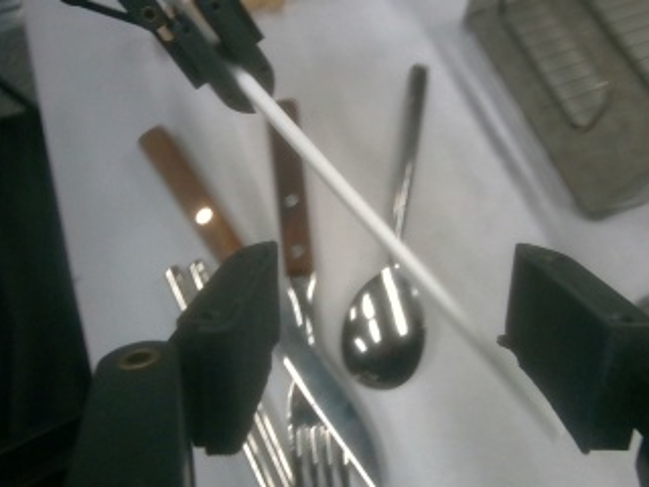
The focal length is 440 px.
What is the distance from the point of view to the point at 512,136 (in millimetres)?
236

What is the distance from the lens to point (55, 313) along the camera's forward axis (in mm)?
264

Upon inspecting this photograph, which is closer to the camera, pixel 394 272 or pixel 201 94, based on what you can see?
pixel 394 272

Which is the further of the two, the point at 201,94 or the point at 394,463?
the point at 201,94

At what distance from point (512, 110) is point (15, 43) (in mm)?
1282

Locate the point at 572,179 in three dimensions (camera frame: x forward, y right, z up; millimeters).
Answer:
(213, 125, 32)

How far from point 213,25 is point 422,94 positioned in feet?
0.42

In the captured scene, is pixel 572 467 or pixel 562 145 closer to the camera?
pixel 572 467

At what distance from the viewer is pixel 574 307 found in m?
0.07

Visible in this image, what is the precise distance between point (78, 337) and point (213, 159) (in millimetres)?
130

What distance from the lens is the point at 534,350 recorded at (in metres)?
0.09

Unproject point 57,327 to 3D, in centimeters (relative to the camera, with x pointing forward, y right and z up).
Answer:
(26.1, -15.2, -4.8)

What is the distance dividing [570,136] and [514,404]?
12.9 cm

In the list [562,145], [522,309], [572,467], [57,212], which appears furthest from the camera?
[57,212]

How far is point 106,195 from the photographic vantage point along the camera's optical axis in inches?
9.24

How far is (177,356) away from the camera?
0.224 ft

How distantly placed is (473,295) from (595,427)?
0.458 feet

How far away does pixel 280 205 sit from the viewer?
21.8 centimetres

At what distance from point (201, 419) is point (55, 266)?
9.74 inches

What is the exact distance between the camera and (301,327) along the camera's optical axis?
0.655 ft

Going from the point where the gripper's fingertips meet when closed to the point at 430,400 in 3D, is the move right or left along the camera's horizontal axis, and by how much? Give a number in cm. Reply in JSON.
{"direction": "right", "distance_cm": 3.1}

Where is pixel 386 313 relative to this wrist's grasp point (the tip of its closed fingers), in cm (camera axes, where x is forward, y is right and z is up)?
(8.8, 1.2, -2.5)

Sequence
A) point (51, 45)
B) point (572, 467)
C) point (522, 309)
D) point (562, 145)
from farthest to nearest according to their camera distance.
point (51, 45)
point (562, 145)
point (572, 467)
point (522, 309)

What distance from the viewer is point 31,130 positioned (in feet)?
1.04

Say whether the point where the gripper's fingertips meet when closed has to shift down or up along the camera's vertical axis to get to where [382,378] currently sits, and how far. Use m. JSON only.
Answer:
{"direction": "down", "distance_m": 0.053}

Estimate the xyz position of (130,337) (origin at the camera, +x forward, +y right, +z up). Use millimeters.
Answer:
(207, -88, -43)

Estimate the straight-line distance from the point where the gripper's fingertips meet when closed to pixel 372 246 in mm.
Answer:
107
